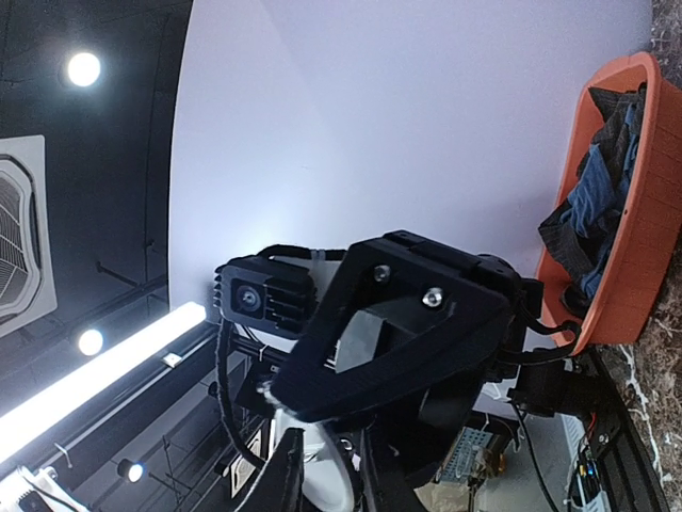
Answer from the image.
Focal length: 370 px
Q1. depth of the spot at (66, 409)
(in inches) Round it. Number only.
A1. 18

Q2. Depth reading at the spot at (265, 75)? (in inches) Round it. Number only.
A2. 26

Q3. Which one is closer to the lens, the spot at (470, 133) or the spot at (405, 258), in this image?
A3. spot at (405, 258)

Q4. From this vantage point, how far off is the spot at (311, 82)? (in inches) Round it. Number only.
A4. 25

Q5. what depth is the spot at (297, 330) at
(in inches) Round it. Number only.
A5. 7

